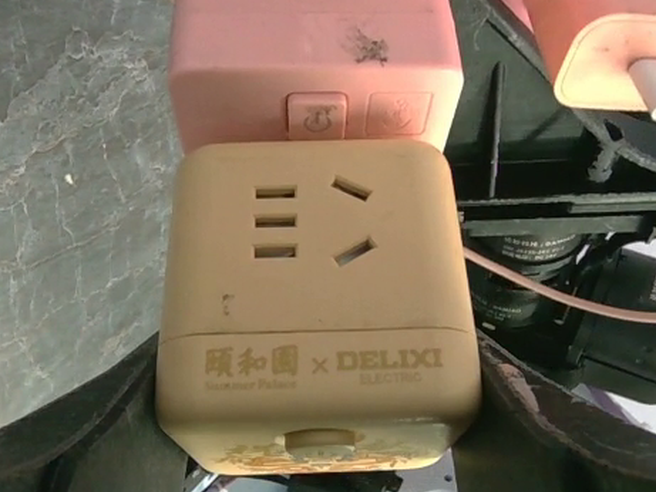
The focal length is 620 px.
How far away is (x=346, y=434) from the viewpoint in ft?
0.341

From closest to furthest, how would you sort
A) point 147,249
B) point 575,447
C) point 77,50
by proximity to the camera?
1. point 575,447
2. point 77,50
3. point 147,249

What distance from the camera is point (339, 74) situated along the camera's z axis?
0.120 m

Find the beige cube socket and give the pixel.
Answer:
(318,303)

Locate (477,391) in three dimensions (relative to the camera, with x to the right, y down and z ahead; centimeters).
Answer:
(2.5, 2.5, 10.4)

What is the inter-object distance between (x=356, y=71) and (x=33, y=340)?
207mm

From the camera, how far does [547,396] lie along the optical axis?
0.097 metres

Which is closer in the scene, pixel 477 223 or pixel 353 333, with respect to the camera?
pixel 353 333

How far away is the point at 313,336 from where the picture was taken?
0.339ft

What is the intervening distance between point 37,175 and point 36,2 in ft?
0.202

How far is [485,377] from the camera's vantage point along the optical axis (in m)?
0.105

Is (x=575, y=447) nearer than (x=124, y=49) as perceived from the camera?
Yes

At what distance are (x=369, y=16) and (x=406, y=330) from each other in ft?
0.218

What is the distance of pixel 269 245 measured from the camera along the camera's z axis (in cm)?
11.2

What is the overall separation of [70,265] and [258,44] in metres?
0.177

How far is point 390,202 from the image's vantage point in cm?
11.7

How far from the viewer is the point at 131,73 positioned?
247mm

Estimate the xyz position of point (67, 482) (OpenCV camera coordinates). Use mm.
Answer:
(-29, 26, 67)
